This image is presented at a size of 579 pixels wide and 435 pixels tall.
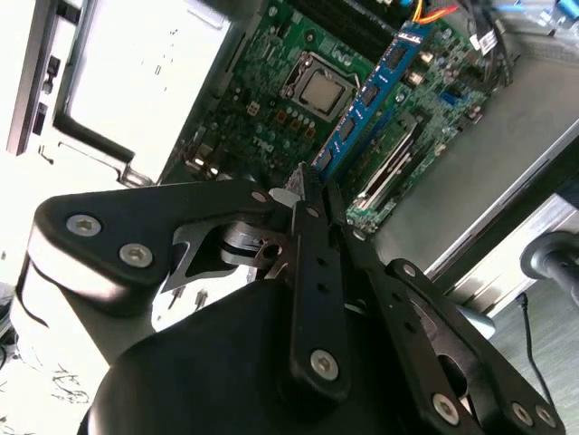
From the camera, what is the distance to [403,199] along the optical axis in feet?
1.447

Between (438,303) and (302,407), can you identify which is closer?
(302,407)

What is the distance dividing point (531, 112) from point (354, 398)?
34.6 centimetres

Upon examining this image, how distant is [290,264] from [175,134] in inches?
7.81

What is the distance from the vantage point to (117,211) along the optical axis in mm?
82

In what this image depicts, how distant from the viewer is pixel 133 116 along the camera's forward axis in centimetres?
25.4

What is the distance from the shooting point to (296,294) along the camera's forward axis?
7.9 centimetres

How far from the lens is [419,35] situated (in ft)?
0.469

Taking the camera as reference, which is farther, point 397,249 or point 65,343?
point 397,249

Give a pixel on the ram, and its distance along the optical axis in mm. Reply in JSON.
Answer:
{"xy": [370, 95], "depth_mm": 153}

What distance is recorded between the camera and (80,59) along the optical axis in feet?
0.767

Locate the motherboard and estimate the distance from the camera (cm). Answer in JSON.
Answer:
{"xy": [270, 82], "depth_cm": 37.6}

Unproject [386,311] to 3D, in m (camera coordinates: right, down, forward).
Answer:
(0.024, 0.023, 0.087)

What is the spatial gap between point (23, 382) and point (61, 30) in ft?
7.314

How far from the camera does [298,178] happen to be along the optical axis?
156 mm

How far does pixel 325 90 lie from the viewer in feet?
1.228

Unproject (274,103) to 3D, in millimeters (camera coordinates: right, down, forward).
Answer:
(-15, -119, 386)

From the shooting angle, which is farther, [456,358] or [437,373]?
[456,358]

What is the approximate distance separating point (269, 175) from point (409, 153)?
0.535 ft
